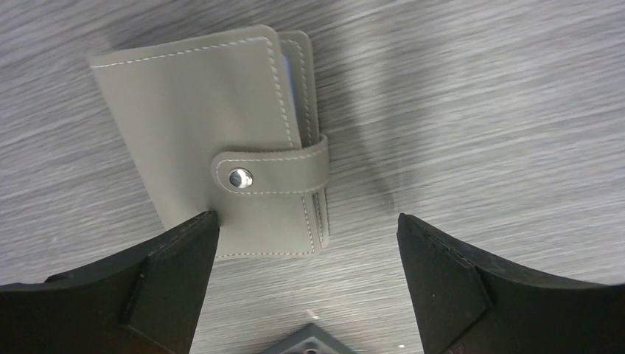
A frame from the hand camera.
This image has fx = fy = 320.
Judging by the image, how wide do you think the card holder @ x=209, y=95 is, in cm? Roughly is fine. About 8 centimetres.
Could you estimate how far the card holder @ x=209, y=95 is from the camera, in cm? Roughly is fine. 11 centimetres.
